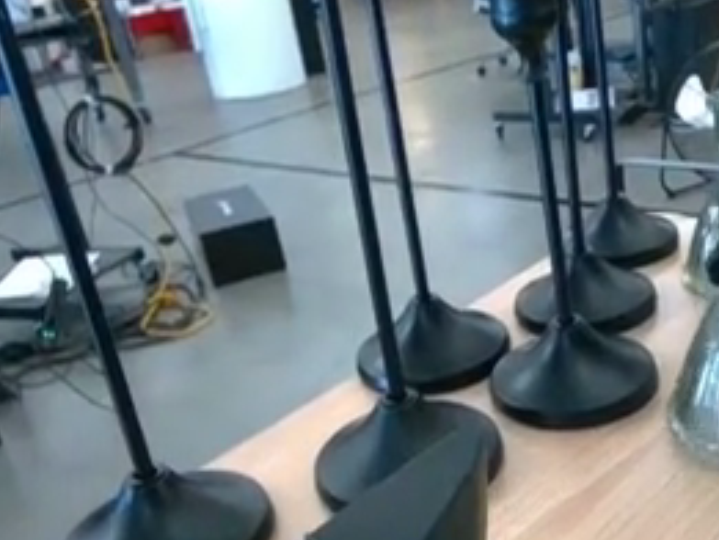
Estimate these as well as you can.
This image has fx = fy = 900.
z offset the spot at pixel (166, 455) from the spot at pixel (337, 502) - 2.06 m.
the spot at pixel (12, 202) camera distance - 4.14 m.
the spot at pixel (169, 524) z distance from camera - 0.30 m.
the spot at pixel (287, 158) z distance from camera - 4.83 m.
